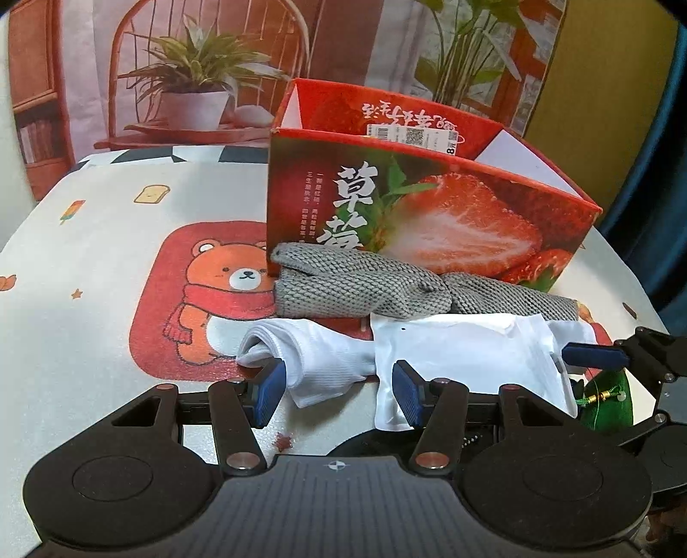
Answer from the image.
Q: i need the depth for the surface at (236, 98)
Answer in mm. Digits only.
A: 496
Q: what is distance of the surface at (215, 186) to the camera
Answer in mm. Digits only.
A: 348
Q: What is the depth separation between the surface at (218, 400) and the surface at (475, 98), the farther of the two? Answer in mm. Digits only.
A: 434
Q: Find the distance between the surface at (236, 98) and the surface at (475, 98). Answer in mm. Digits only.
A: 461
Q: What's the camera's distance to the surface at (452, 95)? Answer in mm. Digits only.
A: 517
Q: Which is nearer to the camera, would you say: the surface at (240, 63) or the surface at (368, 329)?
A: surface at (368, 329)
